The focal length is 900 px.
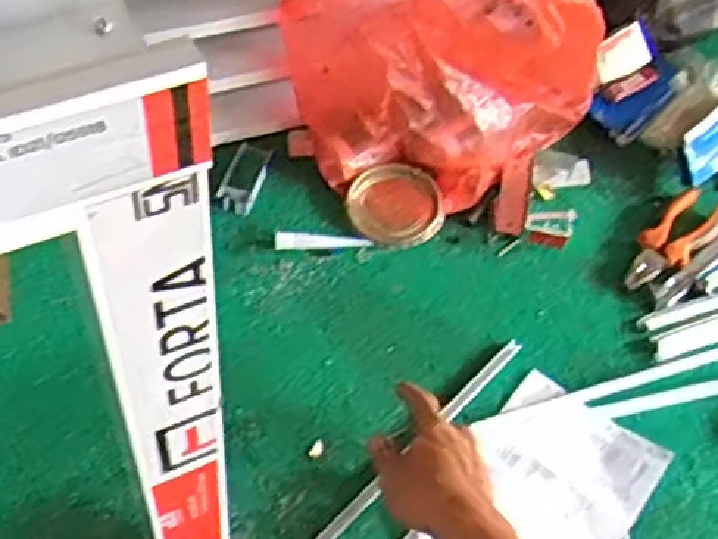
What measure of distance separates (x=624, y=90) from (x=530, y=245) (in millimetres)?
230

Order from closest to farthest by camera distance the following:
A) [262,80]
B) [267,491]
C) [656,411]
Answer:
1. [267,491]
2. [656,411]
3. [262,80]

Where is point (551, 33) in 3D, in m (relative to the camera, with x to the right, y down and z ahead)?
(0.161, -0.201, 0.779)

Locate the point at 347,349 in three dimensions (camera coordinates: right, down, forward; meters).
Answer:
(-0.012, 0.074, 0.844)

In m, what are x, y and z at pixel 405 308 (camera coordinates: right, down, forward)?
(0.043, 0.037, 0.883)

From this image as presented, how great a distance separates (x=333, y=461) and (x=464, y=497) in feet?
0.629

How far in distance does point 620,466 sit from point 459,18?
0.412m

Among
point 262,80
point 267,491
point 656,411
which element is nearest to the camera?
point 267,491

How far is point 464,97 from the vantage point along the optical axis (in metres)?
0.889

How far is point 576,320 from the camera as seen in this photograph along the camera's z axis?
0.890m

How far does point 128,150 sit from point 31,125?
0.027 m

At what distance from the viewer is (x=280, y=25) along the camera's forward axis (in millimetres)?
885

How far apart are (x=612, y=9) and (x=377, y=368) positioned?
1.904 feet

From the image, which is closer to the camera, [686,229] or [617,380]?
[617,380]

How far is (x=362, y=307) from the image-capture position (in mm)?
873

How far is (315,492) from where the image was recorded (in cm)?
76.8

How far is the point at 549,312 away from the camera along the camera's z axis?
0.893 meters

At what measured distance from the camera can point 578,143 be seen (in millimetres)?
991

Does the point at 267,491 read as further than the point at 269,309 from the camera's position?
No

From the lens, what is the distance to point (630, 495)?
0.792 meters

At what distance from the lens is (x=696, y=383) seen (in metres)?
0.864

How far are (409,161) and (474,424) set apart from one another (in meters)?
0.286
